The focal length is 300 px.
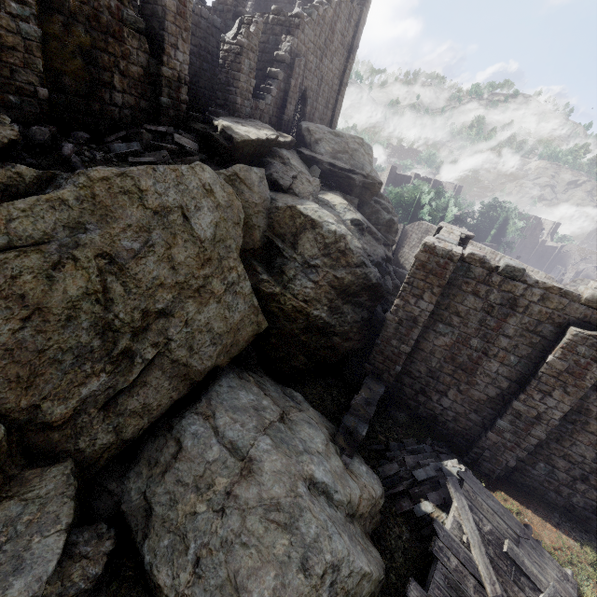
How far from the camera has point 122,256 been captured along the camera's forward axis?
7.16 metres

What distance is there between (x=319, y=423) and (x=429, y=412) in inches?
218

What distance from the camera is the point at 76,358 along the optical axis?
651cm

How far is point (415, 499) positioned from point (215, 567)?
650 centimetres

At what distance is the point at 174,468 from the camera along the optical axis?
733 centimetres

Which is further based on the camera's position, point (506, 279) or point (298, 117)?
point (298, 117)

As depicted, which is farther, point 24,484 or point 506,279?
point 506,279

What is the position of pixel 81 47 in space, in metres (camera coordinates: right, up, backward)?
(-6.44, 7.46, -8.86)

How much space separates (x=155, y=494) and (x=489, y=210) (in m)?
59.0

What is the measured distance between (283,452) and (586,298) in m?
9.88

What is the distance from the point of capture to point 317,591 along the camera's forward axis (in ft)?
18.7

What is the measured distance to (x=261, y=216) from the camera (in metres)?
11.6

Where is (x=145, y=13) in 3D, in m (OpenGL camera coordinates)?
(-5.45, 10.13, -10.61)

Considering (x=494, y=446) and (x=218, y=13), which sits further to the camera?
(x=218, y=13)

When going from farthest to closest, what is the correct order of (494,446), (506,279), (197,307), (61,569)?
(494,446) → (506,279) → (197,307) → (61,569)

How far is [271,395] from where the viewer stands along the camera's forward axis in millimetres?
10328

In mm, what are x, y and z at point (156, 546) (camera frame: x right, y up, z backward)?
(-2960, -5153, -6211)

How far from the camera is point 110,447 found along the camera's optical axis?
23.0ft

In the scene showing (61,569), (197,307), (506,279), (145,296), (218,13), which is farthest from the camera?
(218,13)

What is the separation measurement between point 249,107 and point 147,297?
43.9 ft

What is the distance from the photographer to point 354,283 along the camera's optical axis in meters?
12.2

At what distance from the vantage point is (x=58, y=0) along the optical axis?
8.04 meters

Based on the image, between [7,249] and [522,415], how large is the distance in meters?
15.0
